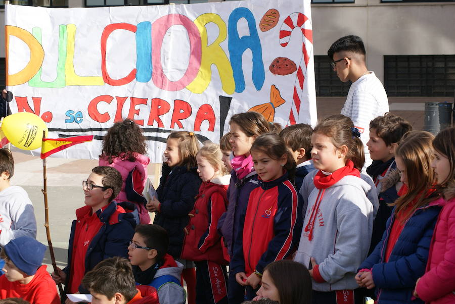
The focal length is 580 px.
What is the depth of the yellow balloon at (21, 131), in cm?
423.4
